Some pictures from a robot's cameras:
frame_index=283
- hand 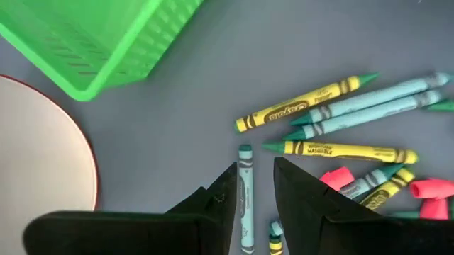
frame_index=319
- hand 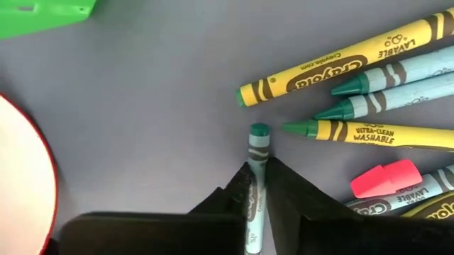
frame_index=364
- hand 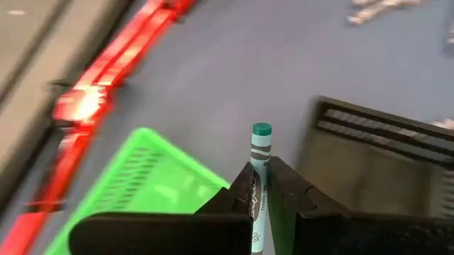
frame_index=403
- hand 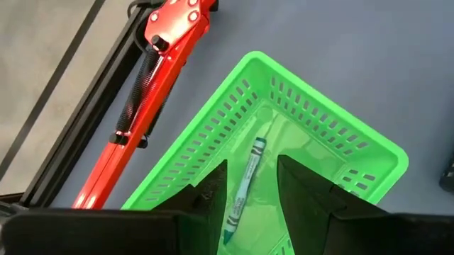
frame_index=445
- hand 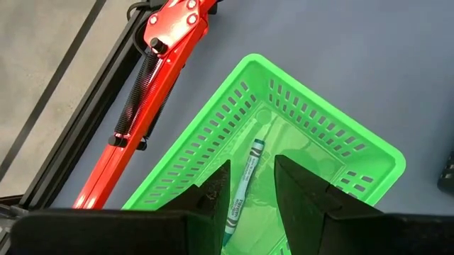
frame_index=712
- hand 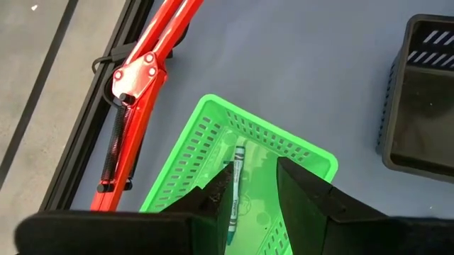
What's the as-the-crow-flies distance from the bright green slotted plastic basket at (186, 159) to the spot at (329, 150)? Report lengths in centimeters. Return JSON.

{"answer_cm": 13.3}

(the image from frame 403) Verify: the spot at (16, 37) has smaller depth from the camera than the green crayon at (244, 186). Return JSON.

{"answer": false}

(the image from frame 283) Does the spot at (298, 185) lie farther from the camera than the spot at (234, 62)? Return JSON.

{"answer": false}

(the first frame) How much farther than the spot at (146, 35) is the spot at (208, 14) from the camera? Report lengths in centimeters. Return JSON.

{"answer_cm": 4.3}

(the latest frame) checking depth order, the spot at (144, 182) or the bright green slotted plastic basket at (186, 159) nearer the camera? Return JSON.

{"answer": "bright green slotted plastic basket at (186, 159)"}

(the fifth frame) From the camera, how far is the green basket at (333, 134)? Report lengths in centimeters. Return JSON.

{"answer_cm": 15.5}

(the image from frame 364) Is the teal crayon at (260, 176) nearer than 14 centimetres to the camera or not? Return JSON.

{"answer": true}

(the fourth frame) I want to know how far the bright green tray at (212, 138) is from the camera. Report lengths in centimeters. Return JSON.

{"answer_cm": 18.7}

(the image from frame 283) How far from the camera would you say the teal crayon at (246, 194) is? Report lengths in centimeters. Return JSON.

{"answer_cm": 16.1}

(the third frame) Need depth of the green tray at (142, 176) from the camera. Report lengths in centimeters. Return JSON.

{"answer_cm": 23.8}

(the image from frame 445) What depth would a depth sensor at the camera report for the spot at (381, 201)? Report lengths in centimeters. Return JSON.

{"answer_cm": 17.1}

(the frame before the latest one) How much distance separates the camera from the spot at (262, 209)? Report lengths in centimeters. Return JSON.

{"answer_cm": 19.1}

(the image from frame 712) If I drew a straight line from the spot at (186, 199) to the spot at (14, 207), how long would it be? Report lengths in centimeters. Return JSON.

{"answer_cm": 159.5}

